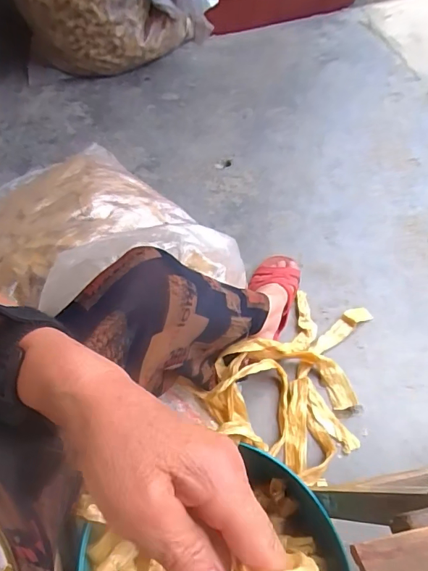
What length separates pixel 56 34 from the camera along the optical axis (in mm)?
1201

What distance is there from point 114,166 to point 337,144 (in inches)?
21.36

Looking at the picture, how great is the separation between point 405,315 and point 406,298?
41 mm

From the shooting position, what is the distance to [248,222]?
39.12 inches

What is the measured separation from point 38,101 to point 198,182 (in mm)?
572

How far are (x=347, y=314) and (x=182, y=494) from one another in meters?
0.720

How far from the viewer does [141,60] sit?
4.205 ft

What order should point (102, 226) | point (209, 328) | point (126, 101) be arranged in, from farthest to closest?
1. point (126, 101)
2. point (102, 226)
3. point (209, 328)

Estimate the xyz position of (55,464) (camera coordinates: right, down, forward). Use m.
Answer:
(-0.145, 0.164, 0.356)

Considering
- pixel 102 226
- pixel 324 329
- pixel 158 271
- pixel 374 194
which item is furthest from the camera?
pixel 374 194

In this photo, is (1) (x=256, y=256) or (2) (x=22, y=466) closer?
(2) (x=22, y=466)

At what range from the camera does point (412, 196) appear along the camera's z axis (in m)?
1.062

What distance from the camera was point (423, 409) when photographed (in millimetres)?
776

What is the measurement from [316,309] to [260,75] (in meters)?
0.778

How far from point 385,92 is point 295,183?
419 millimetres

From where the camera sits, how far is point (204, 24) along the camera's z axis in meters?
1.358

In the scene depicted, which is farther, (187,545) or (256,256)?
(256,256)

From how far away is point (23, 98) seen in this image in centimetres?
124.6

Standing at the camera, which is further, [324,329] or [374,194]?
[374,194]

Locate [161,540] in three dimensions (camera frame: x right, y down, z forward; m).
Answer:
(-0.022, 0.104, 0.160)

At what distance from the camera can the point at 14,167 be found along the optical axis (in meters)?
1.077

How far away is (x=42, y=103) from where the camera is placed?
123.2 cm

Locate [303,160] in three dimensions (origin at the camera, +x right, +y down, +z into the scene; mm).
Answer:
(199, -281, 1121)
